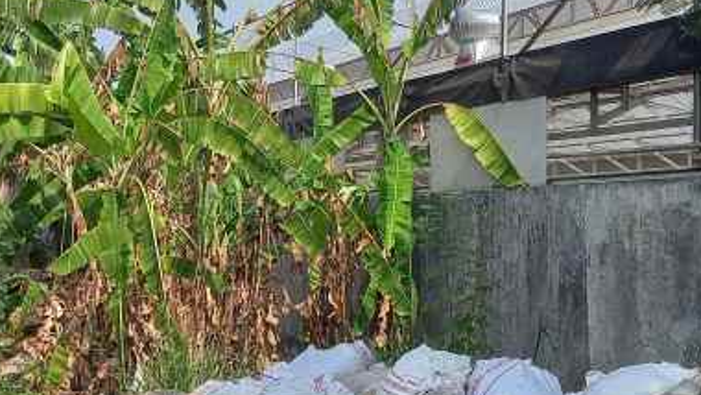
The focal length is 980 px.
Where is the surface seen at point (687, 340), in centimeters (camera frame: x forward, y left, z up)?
(533, -188, -81)

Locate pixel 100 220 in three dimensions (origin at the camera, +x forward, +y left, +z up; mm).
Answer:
(6390, 1544, -138)

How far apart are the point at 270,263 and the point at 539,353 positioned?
6.55ft

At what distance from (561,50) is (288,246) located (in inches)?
94.3

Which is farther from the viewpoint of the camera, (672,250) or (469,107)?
(469,107)

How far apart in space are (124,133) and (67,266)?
961 millimetres

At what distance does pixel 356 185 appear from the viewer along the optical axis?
25.3 feet

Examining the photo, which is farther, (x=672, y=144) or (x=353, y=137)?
(x=353, y=137)

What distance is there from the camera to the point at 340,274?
24.1 ft

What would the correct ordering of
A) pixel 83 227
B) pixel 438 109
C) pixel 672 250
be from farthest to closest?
1. pixel 438 109
2. pixel 83 227
3. pixel 672 250

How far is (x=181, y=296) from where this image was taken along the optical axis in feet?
22.2

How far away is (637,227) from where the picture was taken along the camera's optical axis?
5729 mm

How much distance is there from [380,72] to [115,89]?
6.40 feet

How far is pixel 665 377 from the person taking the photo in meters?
3.96

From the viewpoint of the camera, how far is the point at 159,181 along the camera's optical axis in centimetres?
685

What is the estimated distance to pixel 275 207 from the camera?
285 inches

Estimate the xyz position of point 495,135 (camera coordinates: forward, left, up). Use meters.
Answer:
(7.16, -1.07, 0.46)

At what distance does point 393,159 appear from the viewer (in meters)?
7.18

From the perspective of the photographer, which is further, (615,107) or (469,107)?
(469,107)

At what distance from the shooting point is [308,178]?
702 centimetres

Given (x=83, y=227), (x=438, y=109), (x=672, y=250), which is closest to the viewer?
(x=672, y=250)

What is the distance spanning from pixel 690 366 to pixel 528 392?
153 cm

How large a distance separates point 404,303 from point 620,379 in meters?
3.19
